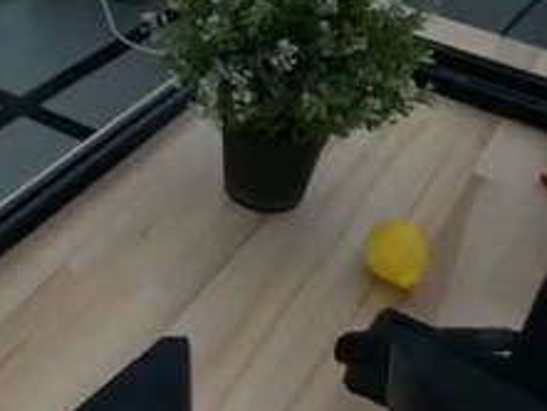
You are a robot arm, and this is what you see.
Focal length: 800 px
How much distance separates the camera from the spot at pixel (189,298)?
54.2 cm.
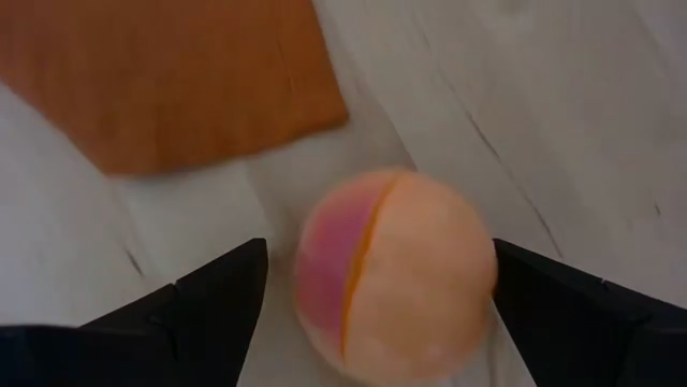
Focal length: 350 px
How much distance separates the camera from the spot at pixel (341,94)?
12.0 cm.
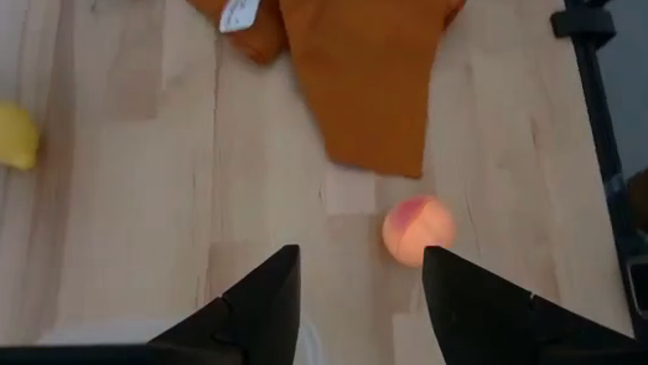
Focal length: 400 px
How much distance separates the camera from the spot at pixel (315,281)?
31.1 cm.
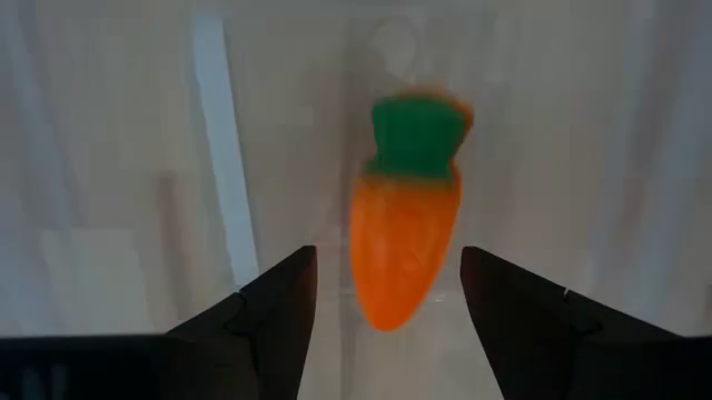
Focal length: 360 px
How much distance separates the camera from the spot at pixel (375,227)?
11.7 cm.
